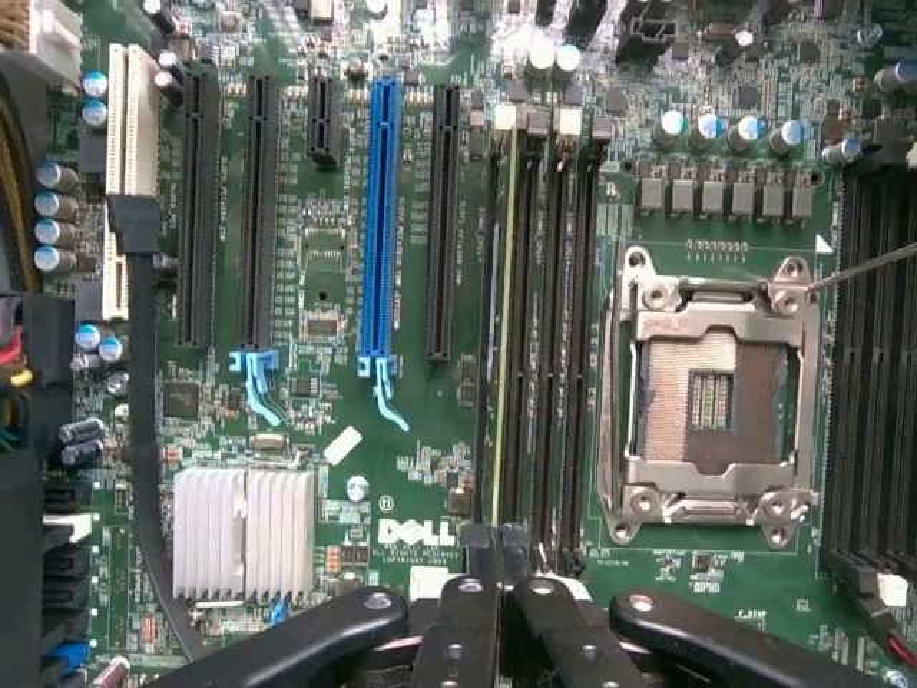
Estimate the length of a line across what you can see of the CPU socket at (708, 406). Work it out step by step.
True size ~ 8.3 cm
Endpoints: (706, 521), (712, 279)
Size in the image = sqrt((712 - 706)**2 + (521 - 279)**2) = 242 px
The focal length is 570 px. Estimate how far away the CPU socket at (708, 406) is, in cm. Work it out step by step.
Depth = focal length * true size / size in the image = 570 * 8.3 / 242 = 19.5 cm
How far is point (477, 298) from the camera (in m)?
0.193
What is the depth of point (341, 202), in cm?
19.1
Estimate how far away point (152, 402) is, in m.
0.185
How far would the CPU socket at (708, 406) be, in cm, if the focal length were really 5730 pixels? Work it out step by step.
Depth = focal length * true size / size in the image = 5730 * 8.3 / 242 = 196.5 cm
